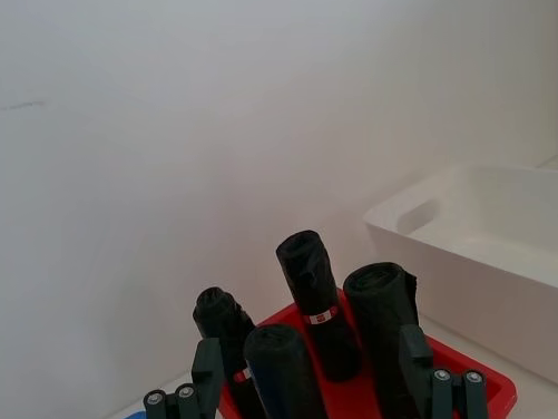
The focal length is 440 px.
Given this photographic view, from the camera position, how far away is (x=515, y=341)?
0.39m

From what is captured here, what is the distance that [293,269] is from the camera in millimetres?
394

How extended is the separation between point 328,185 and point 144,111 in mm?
255

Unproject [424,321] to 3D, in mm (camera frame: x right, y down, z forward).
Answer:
(168, 129, 501)

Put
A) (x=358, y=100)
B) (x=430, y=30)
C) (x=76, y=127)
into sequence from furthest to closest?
1. (x=430, y=30)
2. (x=358, y=100)
3. (x=76, y=127)

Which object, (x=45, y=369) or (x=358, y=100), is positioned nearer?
(x=45, y=369)

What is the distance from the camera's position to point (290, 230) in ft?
1.90

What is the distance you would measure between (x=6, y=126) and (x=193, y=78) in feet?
0.62

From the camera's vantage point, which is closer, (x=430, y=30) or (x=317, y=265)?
(x=317, y=265)

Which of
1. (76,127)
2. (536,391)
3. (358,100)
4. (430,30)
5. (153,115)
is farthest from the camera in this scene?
(430,30)

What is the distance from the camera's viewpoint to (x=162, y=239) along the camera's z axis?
50.1cm

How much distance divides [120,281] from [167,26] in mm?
279

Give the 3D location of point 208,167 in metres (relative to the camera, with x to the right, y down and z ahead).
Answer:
(-0.081, -0.049, 0.512)

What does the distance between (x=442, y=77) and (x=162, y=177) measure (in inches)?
17.62

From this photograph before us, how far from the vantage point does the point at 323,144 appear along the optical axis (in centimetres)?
57.9

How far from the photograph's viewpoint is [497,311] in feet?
1.28

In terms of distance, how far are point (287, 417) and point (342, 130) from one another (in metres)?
0.40

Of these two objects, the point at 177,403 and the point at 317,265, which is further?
the point at 317,265

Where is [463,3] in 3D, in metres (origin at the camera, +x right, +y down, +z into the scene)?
(0.282, -0.314, 0.652)

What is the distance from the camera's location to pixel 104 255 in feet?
1.56

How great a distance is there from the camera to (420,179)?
674 mm

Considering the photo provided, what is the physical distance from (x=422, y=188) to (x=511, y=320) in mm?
243

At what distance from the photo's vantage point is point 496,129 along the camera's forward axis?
2.420 feet
